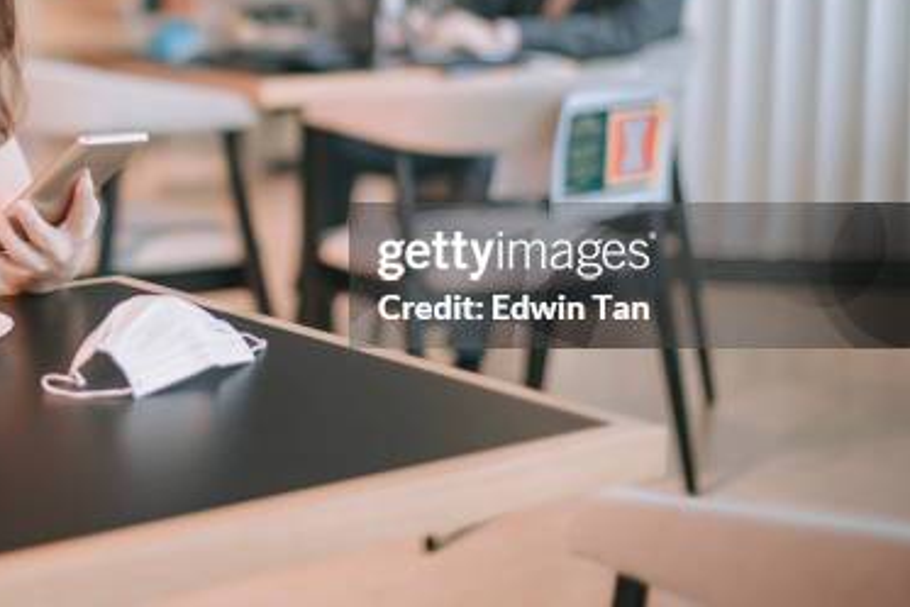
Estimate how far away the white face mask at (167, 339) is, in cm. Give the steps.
Edges: (41, 389), (237, 328)
Real size ≈ 17.8 cm
Size in pixels = √((237 − 41)² + (389 − 328)²) = 205 px
Focal length ≈ 1980 px
Depth = focal length × real size ÷ size in pixels = 1980 × 17.8 ÷ 205 = 171.9 cm
